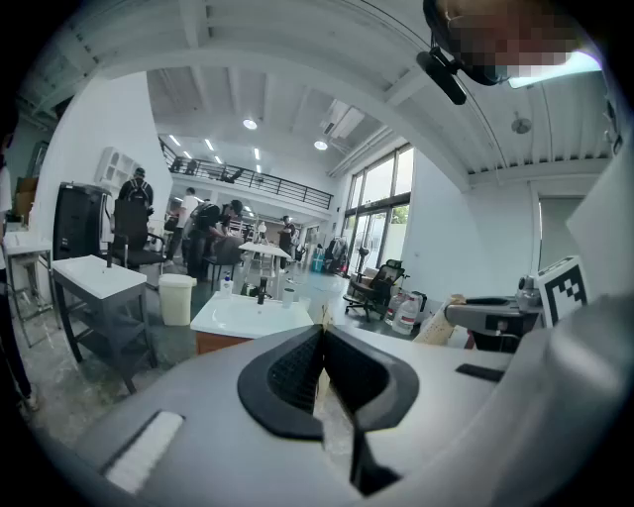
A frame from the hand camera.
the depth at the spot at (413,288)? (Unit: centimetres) Approximately 247 centimetres.
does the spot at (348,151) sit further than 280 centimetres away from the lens yes
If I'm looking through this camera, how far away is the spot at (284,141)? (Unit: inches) Approximately 223 inches.
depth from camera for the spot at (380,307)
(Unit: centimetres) Somewhere near 246 centimetres.
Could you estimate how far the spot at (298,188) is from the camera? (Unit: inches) 255 inches or so.
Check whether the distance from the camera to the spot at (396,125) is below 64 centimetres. no
